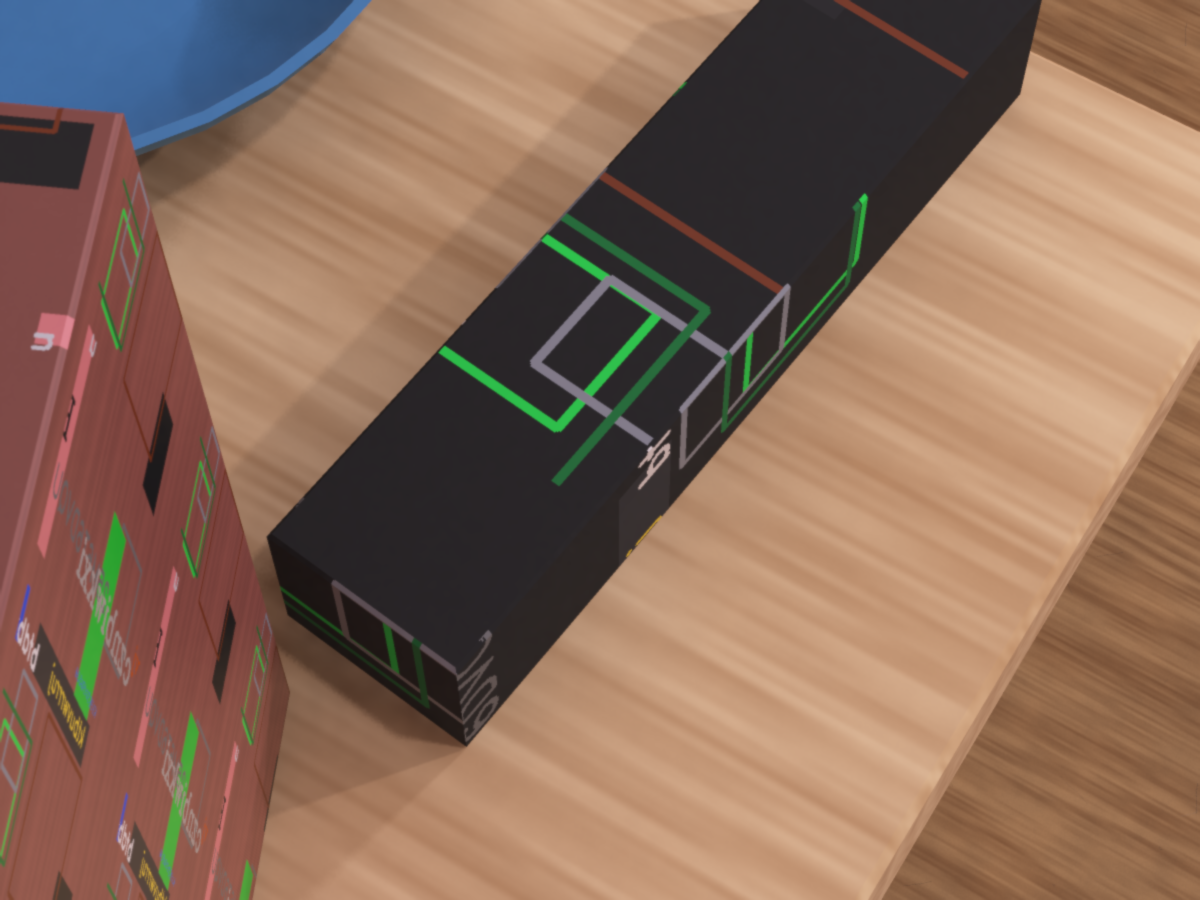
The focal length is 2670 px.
Give an estimate of the distance between the spot at pixel [67, 373] and the spot at pixel [590, 105]. (Unit: cm) No need to be exact. Leave out the unit.
=> 27
What's the camera's distance to the spot at pixel [789, 310], in cm? No need to be exact. Leave out the unit.
=> 53
Depth reading at the spot at pixel [514, 343], in cm? No need to be exact. Leave out the unit.
=> 52
Depth reading at the spot at pixel [67, 373], in cm? No need to be exact. Leave out the unit.
=> 33
I want to know how far the spot at pixel [710, 289] is from the camera. (Unit: cm) No need to be exact. Leave out the unit.
=> 52
The spot at pixel [1043, 23] — depth, in cm? No need to be exact. Leave out the unit.
=> 173
The spot at pixel [789, 310] from the spot at pixel [514, 343], distance, in cm? No need to be exact. Leave out the unit.
=> 6
